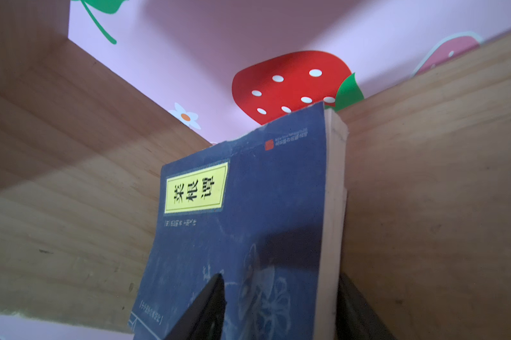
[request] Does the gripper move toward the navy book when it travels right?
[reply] no
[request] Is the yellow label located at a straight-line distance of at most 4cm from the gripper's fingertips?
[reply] no
